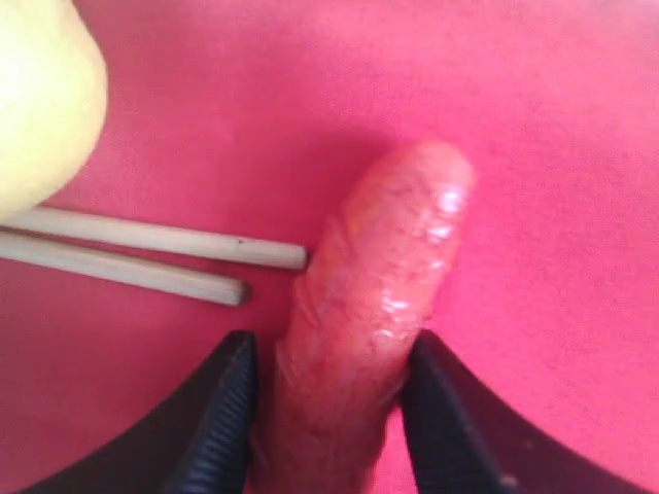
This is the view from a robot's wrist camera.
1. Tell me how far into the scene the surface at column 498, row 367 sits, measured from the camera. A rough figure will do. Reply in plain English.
Close to 12cm.
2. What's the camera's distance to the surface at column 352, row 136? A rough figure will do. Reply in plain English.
11cm, roughly.
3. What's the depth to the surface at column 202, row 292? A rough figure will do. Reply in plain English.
12cm, roughly.
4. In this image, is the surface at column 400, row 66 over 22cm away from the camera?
nope
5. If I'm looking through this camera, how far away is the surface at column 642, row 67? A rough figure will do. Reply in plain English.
11cm.
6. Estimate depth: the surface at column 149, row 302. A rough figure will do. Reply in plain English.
It's about 12cm away.
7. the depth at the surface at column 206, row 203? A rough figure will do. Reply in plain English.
The surface at column 206, row 203 sits about 12cm away.
